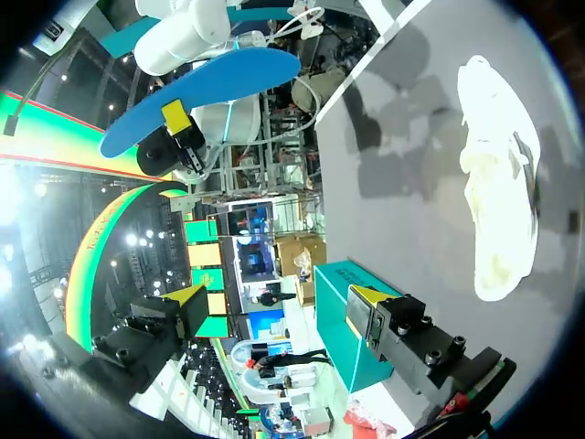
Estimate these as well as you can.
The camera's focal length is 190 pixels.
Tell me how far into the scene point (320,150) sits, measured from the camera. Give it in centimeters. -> About 89.5 cm.
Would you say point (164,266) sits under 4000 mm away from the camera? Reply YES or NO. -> NO.
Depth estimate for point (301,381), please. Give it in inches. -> About 169.1 in.
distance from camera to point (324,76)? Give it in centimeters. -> About 153.2 cm.
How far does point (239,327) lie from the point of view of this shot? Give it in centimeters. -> About 637.0 cm.
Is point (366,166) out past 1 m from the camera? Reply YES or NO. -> NO.
